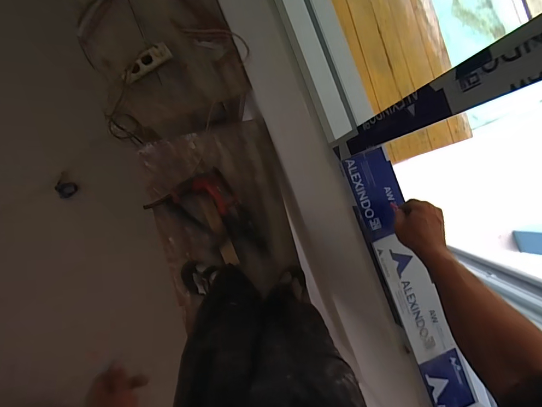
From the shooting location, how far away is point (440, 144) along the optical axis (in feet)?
4.23

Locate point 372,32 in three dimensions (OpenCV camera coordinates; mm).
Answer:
(401, -674, 1263)

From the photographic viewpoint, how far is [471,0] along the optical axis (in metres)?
2.14

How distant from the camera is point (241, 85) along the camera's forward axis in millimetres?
1212

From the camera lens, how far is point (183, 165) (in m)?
1.15

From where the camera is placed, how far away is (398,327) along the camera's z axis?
732 millimetres

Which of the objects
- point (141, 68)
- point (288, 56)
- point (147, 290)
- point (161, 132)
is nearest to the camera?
point (288, 56)

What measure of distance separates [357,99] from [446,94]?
360mm

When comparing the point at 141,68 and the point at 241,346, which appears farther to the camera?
the point at 141,68

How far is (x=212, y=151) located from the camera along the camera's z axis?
3.890 ft

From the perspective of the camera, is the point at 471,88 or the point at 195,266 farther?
the point at 195,266

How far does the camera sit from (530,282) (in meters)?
1.01

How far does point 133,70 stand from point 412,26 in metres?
1.08

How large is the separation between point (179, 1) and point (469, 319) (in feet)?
4.37

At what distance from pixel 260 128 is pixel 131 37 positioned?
0.56 m

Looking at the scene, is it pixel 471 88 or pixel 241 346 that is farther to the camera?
pixel 241 346

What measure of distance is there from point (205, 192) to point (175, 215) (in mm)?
141

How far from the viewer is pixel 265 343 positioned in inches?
26.69

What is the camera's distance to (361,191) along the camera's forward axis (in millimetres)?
687

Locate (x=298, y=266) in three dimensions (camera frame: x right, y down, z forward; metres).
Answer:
(0.104, 0.236, 1.212)

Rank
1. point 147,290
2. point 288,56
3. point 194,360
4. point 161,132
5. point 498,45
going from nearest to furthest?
point 498,45
point 194,360
point 288,56
point 161,132
point 147,290

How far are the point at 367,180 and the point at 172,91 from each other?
33.36 inches

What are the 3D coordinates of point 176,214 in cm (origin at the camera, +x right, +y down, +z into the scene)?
(-34.1, 4.0, 116.0)
